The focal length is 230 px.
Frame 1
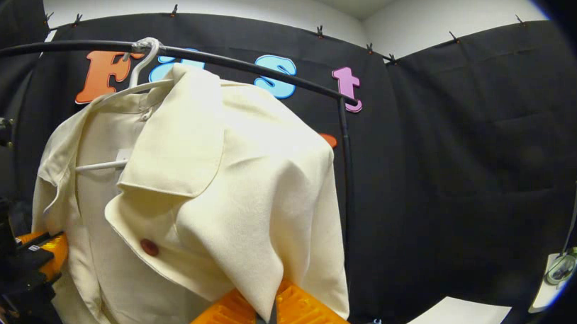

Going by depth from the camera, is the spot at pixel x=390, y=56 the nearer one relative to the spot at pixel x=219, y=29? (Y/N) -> N.
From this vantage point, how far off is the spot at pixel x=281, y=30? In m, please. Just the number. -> 1.001
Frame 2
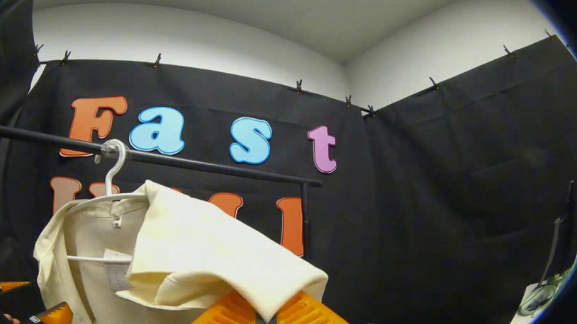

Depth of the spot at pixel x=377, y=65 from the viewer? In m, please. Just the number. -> 2.419
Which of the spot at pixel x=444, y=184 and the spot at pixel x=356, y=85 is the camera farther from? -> spot at pixel x=356, y=85
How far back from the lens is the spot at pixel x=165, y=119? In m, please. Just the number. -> 0.834
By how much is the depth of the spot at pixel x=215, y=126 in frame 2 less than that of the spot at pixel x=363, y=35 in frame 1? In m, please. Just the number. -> 1.481
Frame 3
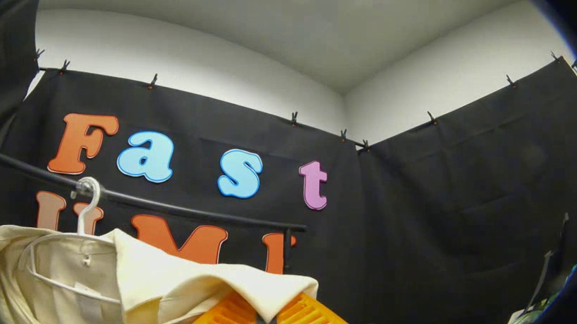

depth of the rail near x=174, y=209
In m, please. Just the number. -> 0.312
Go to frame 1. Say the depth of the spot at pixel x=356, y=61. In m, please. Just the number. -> 1.151
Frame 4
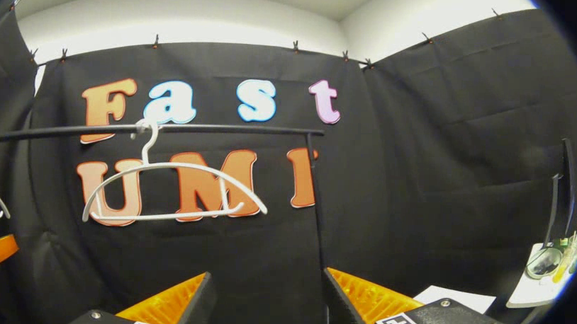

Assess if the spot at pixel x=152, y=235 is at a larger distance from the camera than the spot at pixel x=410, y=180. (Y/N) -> N.
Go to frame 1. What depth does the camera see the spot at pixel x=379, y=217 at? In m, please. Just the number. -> 1.019
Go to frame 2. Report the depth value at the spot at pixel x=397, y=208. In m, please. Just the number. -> 1.120
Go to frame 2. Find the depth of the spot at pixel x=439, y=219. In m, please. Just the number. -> 0.913
